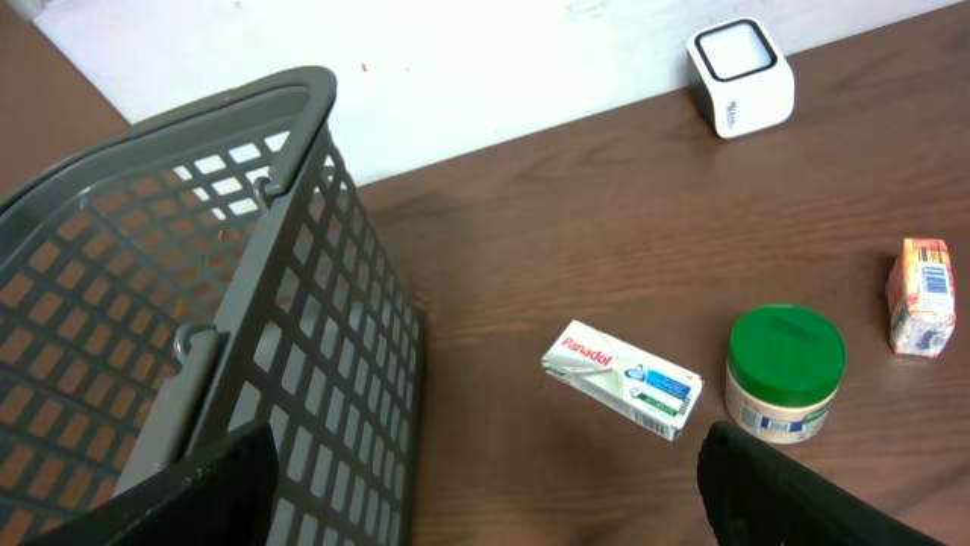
Question: In the photo, does the green-lidded jar @ column 782, row 372 appear to the left of the hand?
(a) Yes (b) No
Answer: b

Question: How far should the end effector advance along its axis to be level with the green-lidded jar @ column 782, row 372?
(a) 17 centimetres (b) 11 centimetres (c) 8 centimetres (d) 26 centimetres
Answer: a

Question: How far to go forward till I'm level with the white Panadol box @ column 622, row 378?
(a) 24 centimetres (b) 51 centimetres (c) 35 centimetres (d) 73 centimetres
Answer: a

Question: Operator question: is the white Panadol box @ column 622, row 378 on the right of the gripper?
(a) No (b) Yes
Answer: b

Question: How far to the left or right of where the gripper is pointing is the small orange box @ column 922, row 296?
(a) left: 30 centimetres (b) right: 30 centimetres
Answer: b

